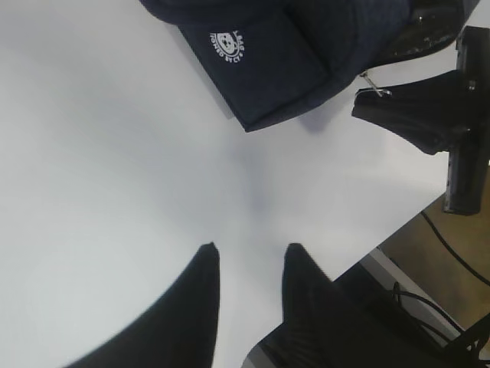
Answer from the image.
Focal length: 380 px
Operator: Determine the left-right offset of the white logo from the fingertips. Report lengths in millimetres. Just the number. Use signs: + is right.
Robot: -17
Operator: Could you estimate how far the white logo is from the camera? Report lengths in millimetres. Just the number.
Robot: 284
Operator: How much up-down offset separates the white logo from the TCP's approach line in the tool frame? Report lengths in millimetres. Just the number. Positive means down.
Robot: -62
